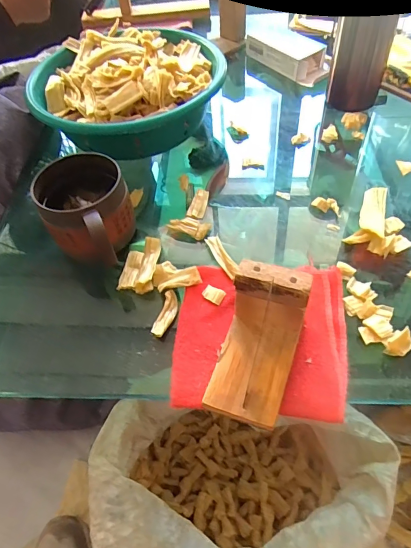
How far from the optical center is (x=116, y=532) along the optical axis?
398 mm

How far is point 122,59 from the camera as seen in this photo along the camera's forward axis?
55.0 cm

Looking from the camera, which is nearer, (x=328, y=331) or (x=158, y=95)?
(x=328, y=331)

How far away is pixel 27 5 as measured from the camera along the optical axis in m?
0.766

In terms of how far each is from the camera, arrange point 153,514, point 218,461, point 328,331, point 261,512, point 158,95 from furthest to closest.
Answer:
1. point 218,461
2. point 261,512
3. point 158,95
4. point 153,514
5. point 328,331

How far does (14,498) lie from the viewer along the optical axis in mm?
696

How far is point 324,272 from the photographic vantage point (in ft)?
1.319

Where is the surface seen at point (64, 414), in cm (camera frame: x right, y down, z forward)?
(-24.4, 24.3, 68.7)

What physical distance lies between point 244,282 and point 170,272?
0.122 m

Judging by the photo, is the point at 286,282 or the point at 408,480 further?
the point at 408,480

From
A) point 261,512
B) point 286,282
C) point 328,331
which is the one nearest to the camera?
point 286,282

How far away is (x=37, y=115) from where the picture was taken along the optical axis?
51.1cm

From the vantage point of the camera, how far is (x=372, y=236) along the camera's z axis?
429 millimetres

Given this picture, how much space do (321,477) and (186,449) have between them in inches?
8.43

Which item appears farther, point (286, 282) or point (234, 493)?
point (234, 493)

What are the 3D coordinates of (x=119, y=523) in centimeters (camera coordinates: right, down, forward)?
(-8.7, 25.1, 40.0)

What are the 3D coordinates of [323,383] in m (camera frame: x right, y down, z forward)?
(0.101, 0.094, 0.340)

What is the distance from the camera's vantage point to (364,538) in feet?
1.235

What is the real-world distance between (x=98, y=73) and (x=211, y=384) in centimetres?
44.0

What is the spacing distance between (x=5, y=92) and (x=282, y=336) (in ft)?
1.906

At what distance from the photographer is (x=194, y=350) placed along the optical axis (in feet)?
1.201

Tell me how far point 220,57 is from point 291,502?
0.640m

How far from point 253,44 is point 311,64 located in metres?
0.118
